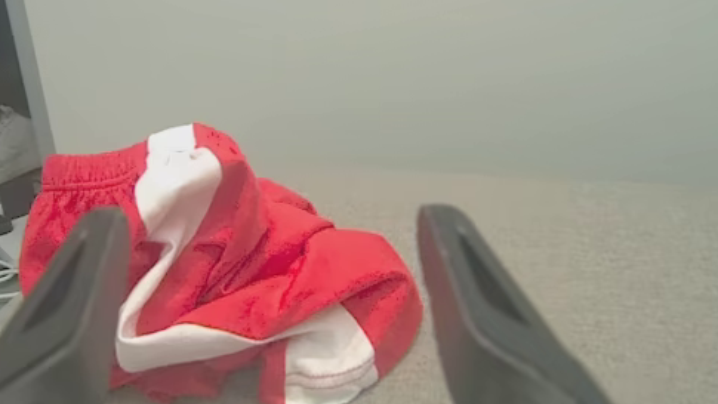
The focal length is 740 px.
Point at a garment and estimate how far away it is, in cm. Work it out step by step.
Position in the image: (268, 287)
Opposite edges: (43, 177), (364, 388)
Size in the image = sqrt((364 - 43)^2 + (388 - 177)^2) = 384 px
Actual size ≈ 16.8 cm
Distance = focal length * actual size / size in the image = 740 * 16.8 / 384 = 32.4 cm
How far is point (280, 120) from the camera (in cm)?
85.1
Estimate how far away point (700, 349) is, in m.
0.311
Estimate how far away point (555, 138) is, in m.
0.772
